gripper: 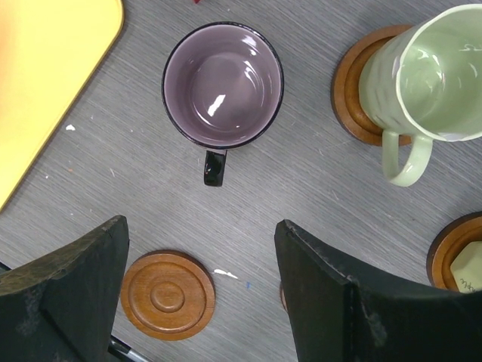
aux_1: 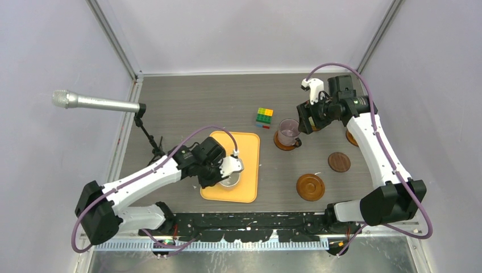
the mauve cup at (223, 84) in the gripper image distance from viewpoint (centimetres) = 31.3
